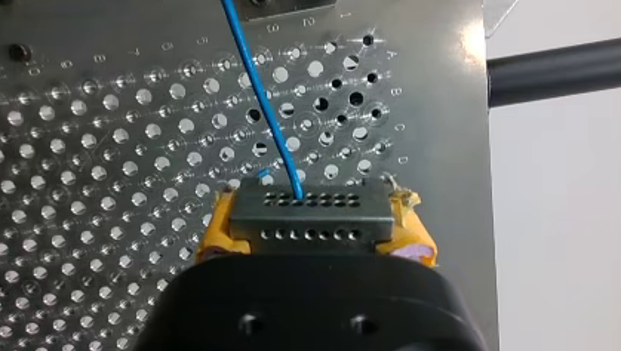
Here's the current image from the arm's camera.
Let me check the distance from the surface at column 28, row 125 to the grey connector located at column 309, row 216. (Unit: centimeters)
23 cm.
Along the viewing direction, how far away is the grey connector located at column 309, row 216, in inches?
5 in.
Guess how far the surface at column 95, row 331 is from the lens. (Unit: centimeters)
31 cm.
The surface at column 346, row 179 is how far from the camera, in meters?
0.29 m.
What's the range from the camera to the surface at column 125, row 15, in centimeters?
25 cm.
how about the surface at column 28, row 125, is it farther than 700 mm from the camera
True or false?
False.
